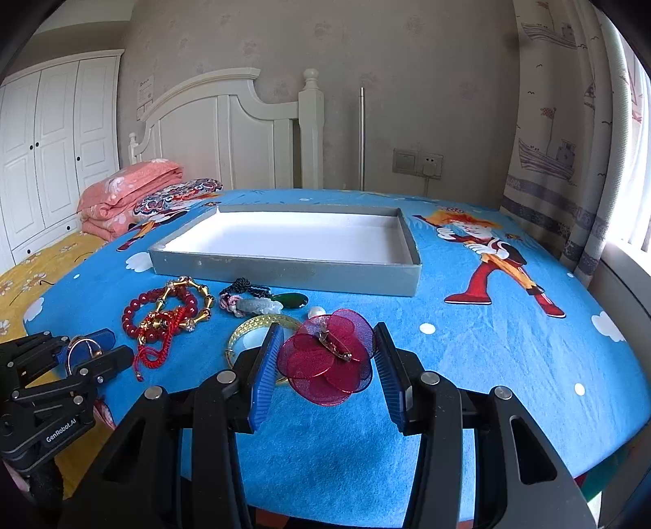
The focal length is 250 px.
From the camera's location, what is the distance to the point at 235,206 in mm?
376

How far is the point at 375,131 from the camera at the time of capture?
777mm

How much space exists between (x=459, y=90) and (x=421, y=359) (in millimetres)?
870

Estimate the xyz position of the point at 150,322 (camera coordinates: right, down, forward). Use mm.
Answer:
(-142, 43, 162)

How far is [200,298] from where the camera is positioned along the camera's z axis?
0.21m

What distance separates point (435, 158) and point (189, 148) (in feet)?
3.82

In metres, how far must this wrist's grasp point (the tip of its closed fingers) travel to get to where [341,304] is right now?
0.08

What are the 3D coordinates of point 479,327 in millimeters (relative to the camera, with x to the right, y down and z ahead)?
(124, 48, 174)

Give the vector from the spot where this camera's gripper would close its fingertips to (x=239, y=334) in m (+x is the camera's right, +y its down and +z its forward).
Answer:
(-0.065, 0.011, 0.043)

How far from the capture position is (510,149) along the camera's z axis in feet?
1.99

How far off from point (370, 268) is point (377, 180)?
0.74m

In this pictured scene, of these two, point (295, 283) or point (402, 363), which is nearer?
point (402, 363)

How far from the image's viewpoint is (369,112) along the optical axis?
750 mm

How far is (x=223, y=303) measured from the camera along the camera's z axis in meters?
0.19

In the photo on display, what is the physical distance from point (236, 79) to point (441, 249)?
42.37 inches

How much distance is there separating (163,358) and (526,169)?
705 millimetres

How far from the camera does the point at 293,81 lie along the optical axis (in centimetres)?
78.1

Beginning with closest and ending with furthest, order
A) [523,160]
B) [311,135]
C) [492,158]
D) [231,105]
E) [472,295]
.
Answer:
[472,295], [523,160], [492,158], [311,135], [231,105]

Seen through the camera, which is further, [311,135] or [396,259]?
[311,135]

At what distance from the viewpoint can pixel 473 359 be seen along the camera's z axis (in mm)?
147

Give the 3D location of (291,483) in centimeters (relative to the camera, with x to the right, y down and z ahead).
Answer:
(-1.7, 10.0, 8.5)

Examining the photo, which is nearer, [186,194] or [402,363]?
[402,363]

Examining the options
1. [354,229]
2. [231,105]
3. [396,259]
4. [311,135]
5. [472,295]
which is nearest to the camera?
[472,295]

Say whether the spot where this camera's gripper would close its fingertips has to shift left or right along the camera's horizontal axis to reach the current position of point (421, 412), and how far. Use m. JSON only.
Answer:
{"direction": "right", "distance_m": 0.027}

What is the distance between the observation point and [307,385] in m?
0.09

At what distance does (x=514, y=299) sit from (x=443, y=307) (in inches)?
3.59

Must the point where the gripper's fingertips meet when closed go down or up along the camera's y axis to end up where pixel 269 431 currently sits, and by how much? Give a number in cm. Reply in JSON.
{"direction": "down", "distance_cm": 4.9}
